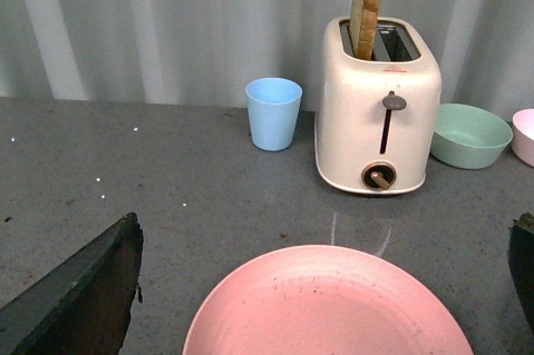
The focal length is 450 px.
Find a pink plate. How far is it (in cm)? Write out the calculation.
Position in the image: (308, 319)
Edge pixels: (193, 321), (455, 321)
Size in the image = 455 - 193 = 262 px
Real size ≈ 22.0 cm
Depth = focal length × real size / size in the image = 450 × 22.0 / 262 = 37.8 cm
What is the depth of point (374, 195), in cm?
55.4
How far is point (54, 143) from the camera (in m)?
0.628
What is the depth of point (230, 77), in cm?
71.4
